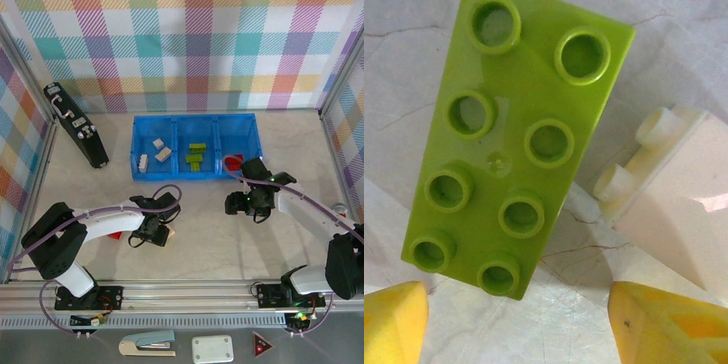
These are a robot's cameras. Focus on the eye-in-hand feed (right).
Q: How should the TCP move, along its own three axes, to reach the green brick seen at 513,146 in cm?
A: The fingertips need to go 0.1 centimeters left, 5.1 centimeters up and 0.5 centimeters back.
